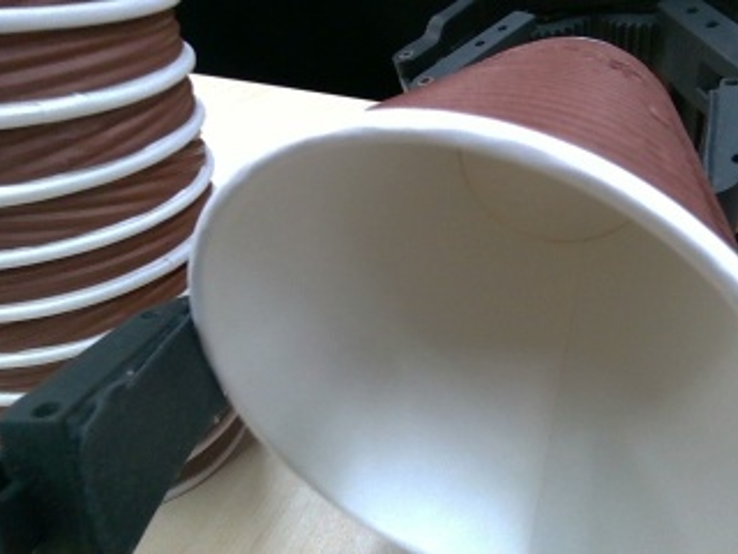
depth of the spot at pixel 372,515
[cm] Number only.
8.3
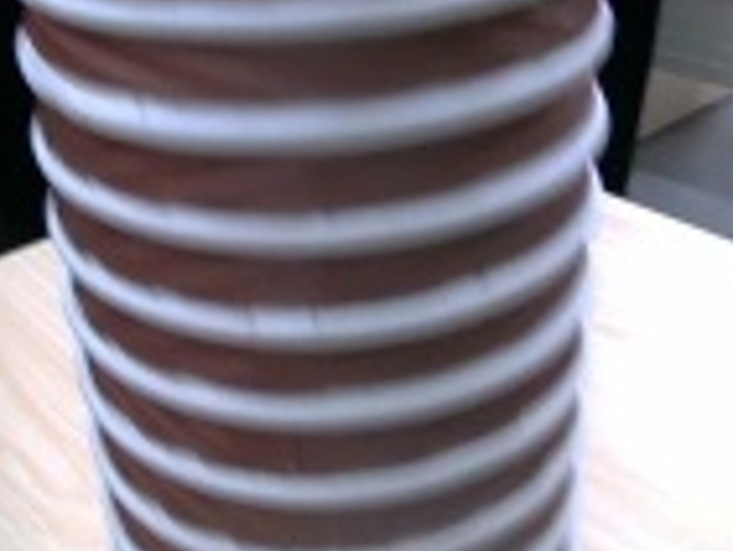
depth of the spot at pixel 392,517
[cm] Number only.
16.7
